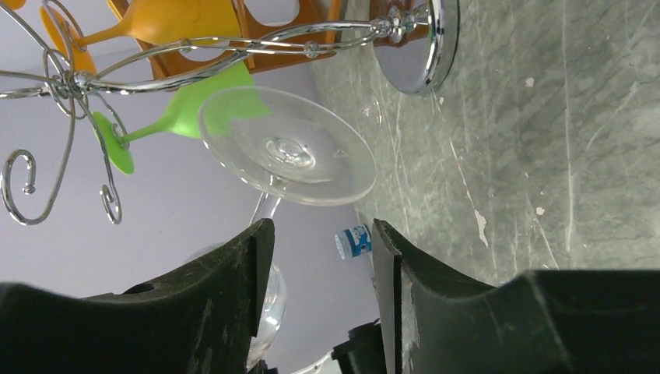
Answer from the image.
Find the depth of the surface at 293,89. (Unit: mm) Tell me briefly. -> It's 863 mm away.
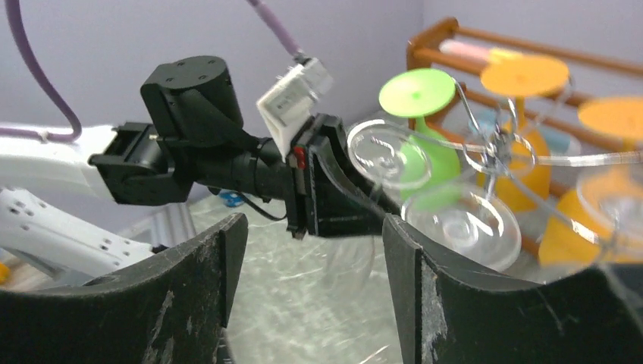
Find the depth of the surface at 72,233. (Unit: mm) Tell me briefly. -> It's 423 mm away.
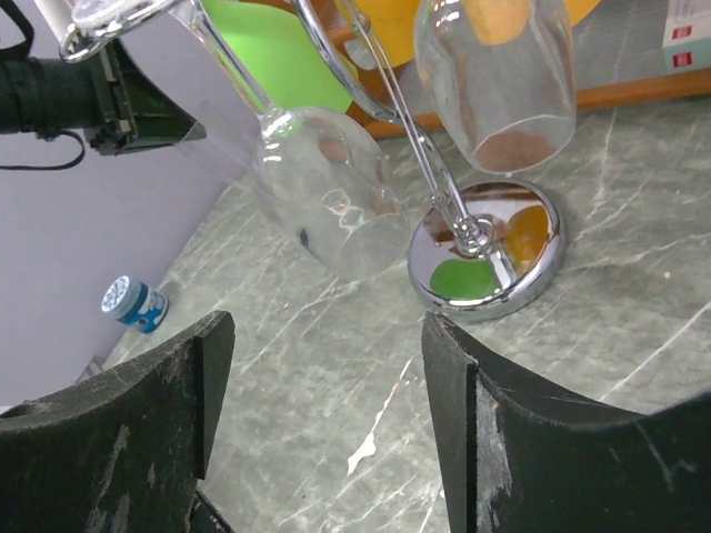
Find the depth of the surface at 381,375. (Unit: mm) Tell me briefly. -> It's 439 mm away.
